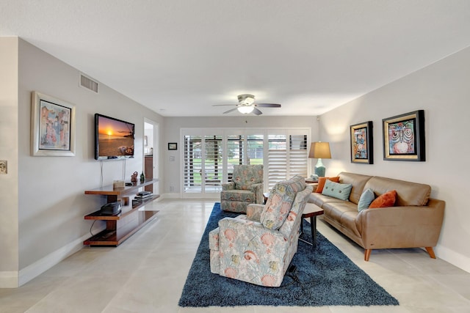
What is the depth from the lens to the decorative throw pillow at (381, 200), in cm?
285.1
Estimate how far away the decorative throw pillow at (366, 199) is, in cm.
316.0
